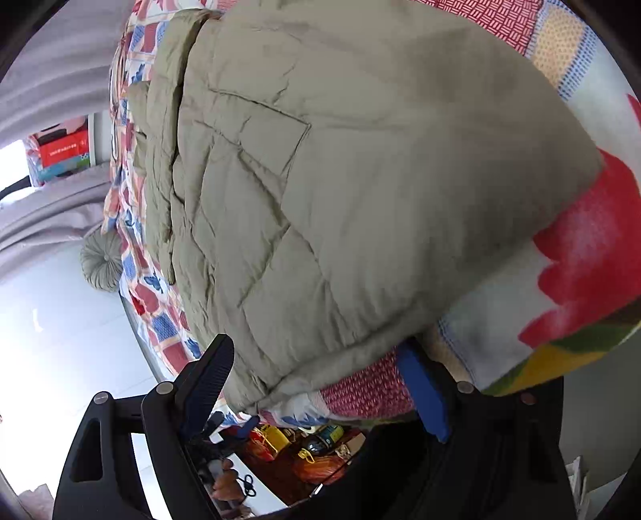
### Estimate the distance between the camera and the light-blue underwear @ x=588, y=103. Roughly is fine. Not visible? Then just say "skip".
skip

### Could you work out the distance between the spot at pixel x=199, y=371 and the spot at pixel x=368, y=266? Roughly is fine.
0.07 m.

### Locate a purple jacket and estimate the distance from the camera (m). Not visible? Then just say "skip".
skip

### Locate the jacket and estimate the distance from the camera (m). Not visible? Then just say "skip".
x=360, y=200, 0.09 m

